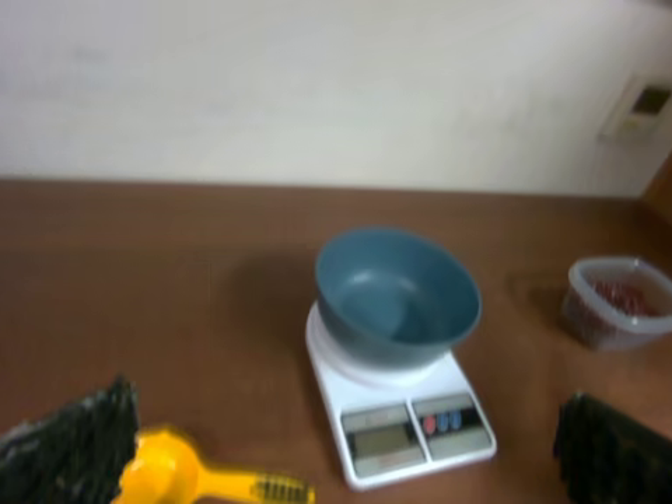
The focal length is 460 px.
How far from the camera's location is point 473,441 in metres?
0.42

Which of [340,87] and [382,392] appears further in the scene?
[340,87]

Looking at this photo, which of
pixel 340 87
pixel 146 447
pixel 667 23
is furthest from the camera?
pixel 667 23

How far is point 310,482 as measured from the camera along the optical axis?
0.38 meters

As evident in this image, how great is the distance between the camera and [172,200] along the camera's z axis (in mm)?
646

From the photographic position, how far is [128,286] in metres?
0.51

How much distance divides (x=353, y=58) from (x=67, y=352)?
503mm

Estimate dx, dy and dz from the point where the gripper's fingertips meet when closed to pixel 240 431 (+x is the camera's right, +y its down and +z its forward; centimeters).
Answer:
(-8.7, 12.5, 30.8)

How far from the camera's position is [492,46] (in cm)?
68.5

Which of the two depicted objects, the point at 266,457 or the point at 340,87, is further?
the point at 340,87

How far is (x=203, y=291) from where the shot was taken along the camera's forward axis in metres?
0.52

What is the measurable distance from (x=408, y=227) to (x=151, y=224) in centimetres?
37.3

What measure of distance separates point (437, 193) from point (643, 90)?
0.43 m

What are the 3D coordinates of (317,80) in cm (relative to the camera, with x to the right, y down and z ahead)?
(-2.6, -24.3, 64.7)

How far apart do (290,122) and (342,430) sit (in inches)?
17.76

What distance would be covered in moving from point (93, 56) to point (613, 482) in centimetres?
64.5

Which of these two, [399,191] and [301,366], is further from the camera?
[399,191]

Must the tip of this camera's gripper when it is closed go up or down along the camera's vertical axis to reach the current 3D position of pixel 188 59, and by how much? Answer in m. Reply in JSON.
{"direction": "up", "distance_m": 0.279}

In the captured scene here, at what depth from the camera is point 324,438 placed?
414 mm

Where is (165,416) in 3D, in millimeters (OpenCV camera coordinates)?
(-148, 143, 401)

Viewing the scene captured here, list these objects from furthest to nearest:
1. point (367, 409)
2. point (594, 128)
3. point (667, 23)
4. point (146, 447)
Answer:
1. point (594, 128)
2. point (667, 23)
3. point (367, 409)
4. point (146, 447)

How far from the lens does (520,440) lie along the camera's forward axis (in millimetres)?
452

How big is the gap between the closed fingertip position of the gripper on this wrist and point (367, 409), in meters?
0.35

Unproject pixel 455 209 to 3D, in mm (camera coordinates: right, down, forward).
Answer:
(212, -75, 796)

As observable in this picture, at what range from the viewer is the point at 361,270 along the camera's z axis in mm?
521

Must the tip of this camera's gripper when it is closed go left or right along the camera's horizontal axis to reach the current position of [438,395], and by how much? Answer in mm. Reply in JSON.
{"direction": "right", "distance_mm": 100}

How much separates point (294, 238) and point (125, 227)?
215 millimetres
